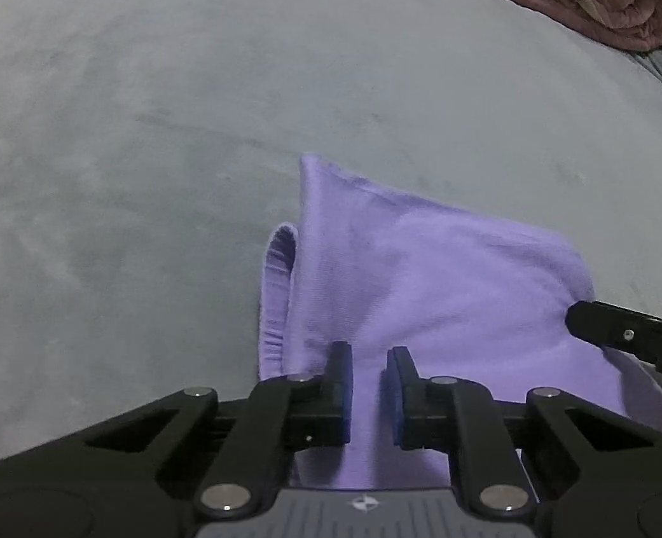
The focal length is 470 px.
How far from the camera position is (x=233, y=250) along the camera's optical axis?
0.641ft

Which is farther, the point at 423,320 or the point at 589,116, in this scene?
the point at 589,116

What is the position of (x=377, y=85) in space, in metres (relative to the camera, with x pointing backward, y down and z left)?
(-0.325, -0.134, -0.033)

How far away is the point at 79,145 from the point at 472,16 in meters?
0.539

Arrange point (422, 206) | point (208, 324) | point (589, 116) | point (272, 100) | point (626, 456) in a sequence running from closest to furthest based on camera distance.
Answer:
1. point (626, 456)
2. point (208, 324)
3. point (422, 206)
4. point (272, 100)
5. point (589, 116)

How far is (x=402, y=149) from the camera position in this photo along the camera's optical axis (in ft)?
0.925

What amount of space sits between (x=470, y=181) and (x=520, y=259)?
9.3cm

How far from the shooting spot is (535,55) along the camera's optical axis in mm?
531

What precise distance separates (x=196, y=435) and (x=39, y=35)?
29.7cm

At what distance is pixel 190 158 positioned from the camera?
0.718 ft

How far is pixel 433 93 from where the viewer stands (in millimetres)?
347

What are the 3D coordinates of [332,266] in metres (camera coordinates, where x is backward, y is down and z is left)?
(-0.162, -0.001, -0.001)

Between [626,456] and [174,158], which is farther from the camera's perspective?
[174,158]

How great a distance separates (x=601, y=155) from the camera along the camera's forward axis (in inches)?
15.70

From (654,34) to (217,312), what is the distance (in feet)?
3.728

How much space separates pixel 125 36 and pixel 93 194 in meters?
0.152

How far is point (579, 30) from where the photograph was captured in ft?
2.522

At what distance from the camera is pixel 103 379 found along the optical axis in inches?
5.67

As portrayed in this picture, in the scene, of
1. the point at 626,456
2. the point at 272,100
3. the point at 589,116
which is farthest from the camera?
the point at 589,116

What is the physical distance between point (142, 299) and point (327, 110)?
173 mm

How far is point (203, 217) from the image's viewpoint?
0.200 m

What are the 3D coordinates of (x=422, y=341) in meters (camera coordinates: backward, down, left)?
(-0.174, 0.028, -0.034)

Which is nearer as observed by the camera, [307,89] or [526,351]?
[526,351]
